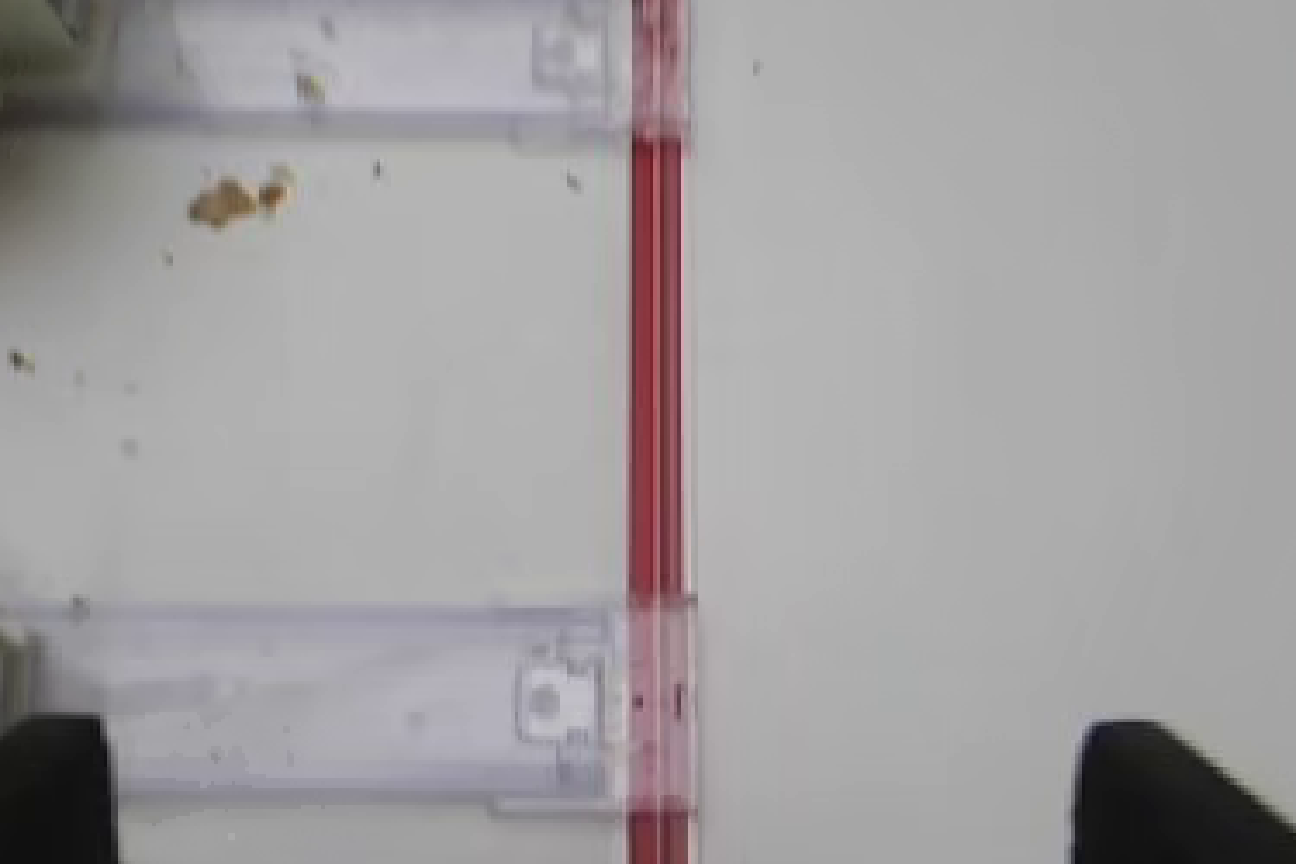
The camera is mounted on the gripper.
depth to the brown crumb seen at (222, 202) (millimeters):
332
